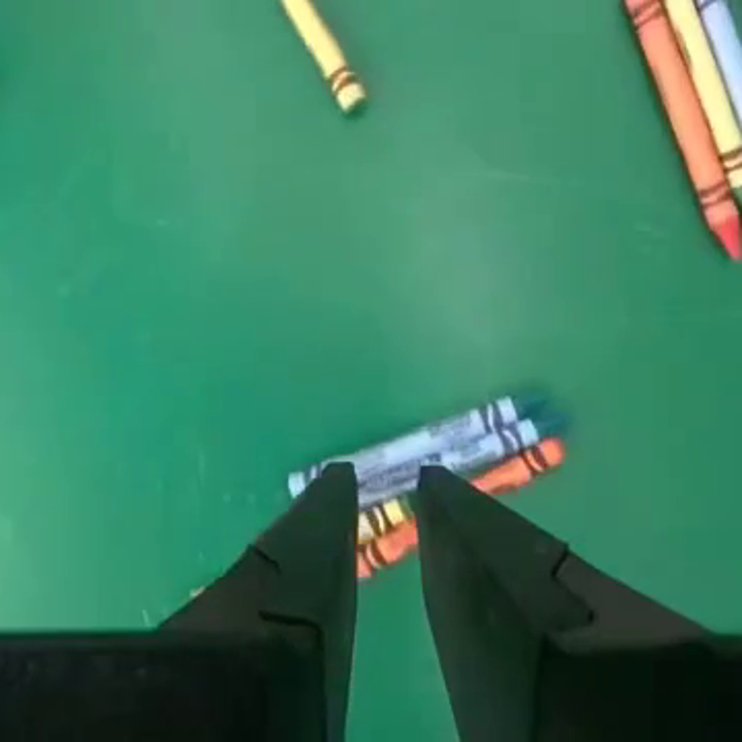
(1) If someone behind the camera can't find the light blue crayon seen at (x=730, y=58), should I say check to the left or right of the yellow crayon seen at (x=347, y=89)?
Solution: Right.
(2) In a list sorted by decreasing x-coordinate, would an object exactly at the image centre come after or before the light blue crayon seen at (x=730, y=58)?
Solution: After.
